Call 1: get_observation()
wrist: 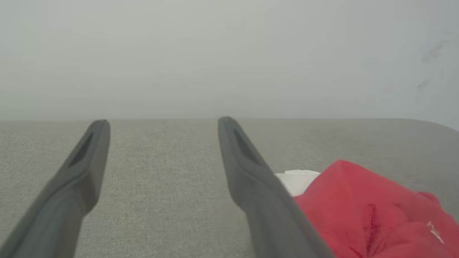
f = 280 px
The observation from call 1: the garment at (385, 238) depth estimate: 199mm
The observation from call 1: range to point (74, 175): 71mm
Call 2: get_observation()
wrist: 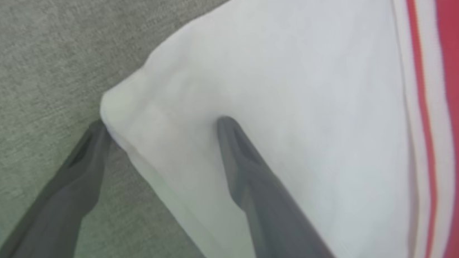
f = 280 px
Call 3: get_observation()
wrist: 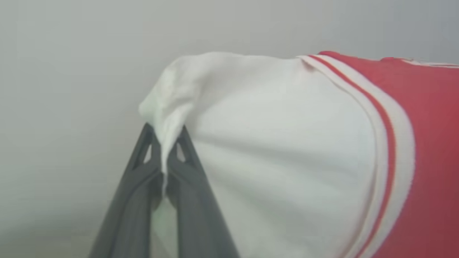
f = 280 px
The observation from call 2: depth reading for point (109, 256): 94mm
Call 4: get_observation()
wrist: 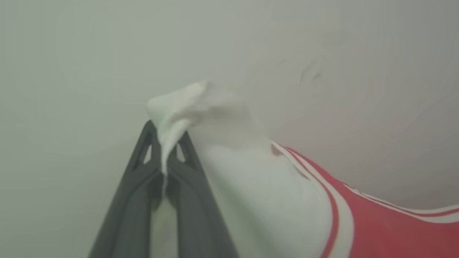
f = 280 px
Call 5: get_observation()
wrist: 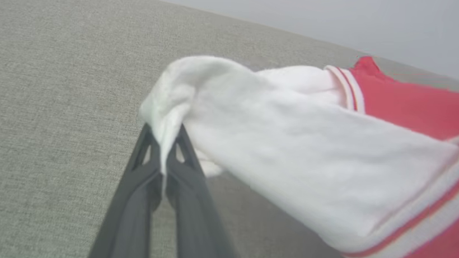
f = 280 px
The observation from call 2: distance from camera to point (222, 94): 99mm
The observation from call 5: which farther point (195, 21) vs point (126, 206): point (195, 21)
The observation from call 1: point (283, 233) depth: 67mm
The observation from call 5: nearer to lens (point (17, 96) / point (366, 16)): point (17, 96)
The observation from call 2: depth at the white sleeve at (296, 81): 107mm
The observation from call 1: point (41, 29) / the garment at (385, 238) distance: 575mm
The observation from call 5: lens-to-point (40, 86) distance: 191mm
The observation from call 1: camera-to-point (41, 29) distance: 447mm
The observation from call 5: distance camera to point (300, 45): 406mm
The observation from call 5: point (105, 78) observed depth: 221mm
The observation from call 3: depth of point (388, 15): 527mm
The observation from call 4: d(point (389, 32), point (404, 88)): 53mm
